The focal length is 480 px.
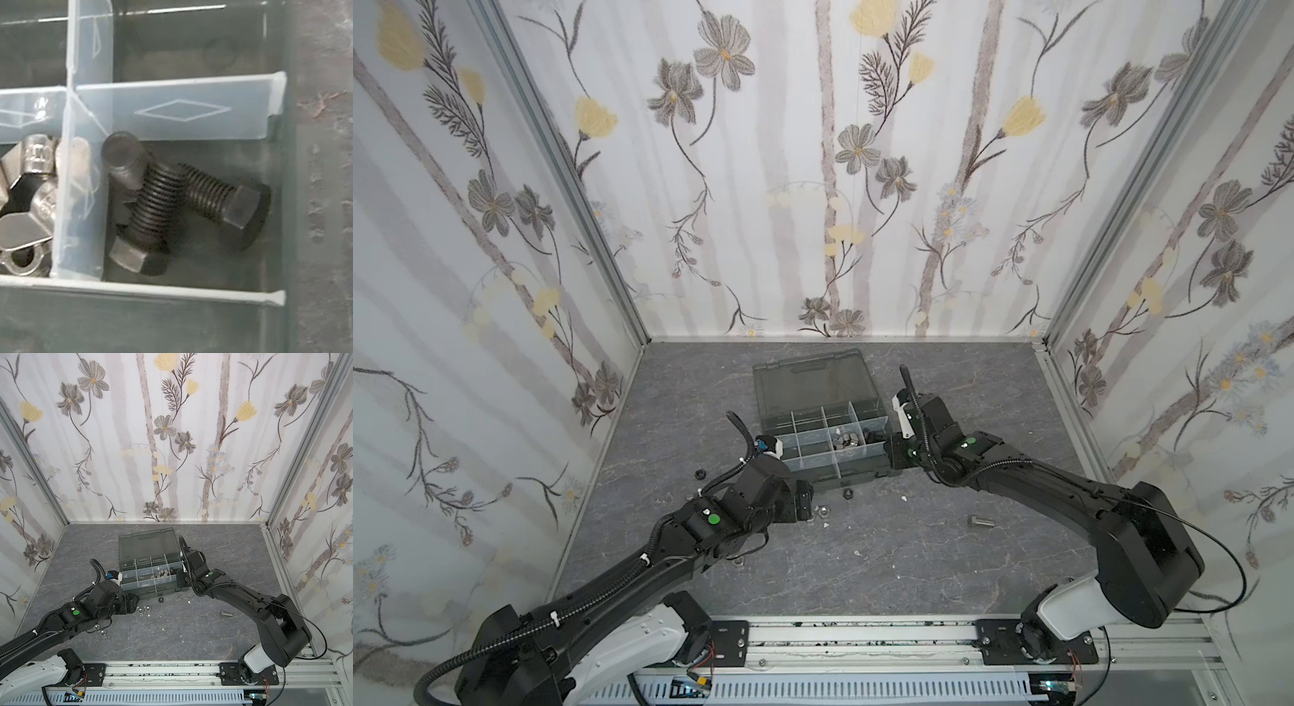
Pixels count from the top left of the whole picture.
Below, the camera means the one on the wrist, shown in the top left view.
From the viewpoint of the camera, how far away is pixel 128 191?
19.1 centimetres

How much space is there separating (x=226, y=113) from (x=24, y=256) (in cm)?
10.3

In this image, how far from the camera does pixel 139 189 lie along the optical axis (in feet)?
0.616

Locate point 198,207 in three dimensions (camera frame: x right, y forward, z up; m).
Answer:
(0.008, 0.192, -0.012)

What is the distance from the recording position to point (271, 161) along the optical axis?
0.209 metres

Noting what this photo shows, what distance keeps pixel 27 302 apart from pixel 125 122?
0.088 m

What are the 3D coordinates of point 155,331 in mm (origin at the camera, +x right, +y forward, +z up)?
(-9, 197, -61)

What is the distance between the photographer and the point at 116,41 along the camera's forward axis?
0.765 feet

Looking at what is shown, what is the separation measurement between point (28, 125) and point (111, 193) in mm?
45

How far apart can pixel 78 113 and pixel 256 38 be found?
9.4 centimetres

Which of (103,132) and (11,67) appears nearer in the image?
(103,132)

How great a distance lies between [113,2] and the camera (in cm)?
22.9

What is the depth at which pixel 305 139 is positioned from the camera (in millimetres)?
213

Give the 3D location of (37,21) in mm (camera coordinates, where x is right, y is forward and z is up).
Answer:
(-71, 241, 73)

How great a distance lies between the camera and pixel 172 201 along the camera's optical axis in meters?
0.186

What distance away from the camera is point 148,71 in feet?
0.747

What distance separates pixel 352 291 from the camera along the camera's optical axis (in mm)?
195

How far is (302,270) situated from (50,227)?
103 millimetres

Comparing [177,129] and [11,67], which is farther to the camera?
[11,67]
